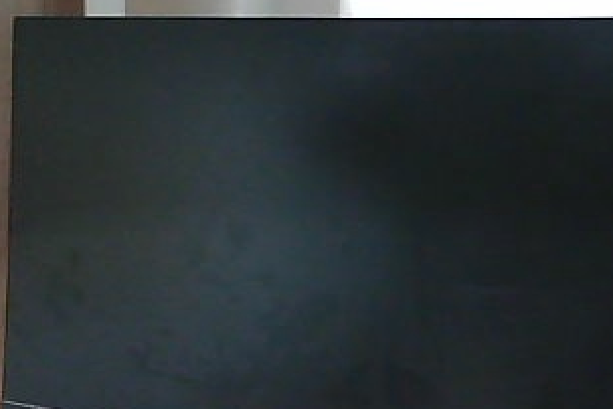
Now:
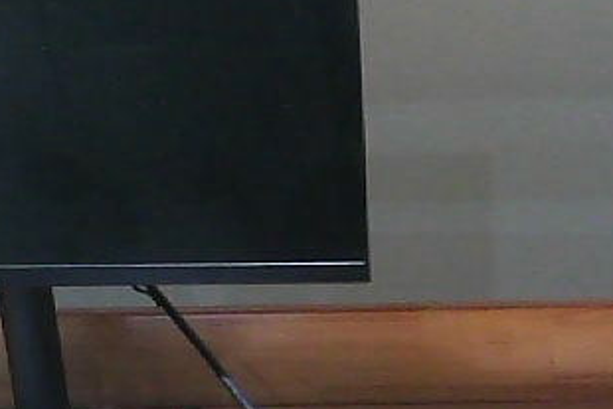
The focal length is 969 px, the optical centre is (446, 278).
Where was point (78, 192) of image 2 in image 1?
[424, 408]
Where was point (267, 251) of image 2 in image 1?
out of view
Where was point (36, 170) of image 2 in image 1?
[393, 384]
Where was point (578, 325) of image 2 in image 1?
out of view
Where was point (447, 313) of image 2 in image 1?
out of view
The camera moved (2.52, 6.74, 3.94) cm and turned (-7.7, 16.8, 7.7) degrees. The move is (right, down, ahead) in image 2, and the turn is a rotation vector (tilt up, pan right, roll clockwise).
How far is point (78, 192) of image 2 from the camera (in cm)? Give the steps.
Same point in image 1: (424, 408)
Lens distortion: small
With the camera's turn undone = (424, 408) rotated by (7.7, -16.8, -7.7) degrees = (141, 301)
Disparity in y = 301 − 192 = 109 px
Pixels from centre = 301 − 278 = 23 px
Depth = (focal length × move down − pixels from centre × move ahead) ÷ disparity = (969 × 6.74 − 23 × 3.94) ÷ 109 = (6531.06 − 90.62) ÷ 109 = 6440.44 ÷ 109 = 59.1 cm
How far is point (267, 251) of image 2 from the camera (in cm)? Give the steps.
Same point in image 1: out of view, so can't triangulate
Depth by eye ≈ 59.4 cm
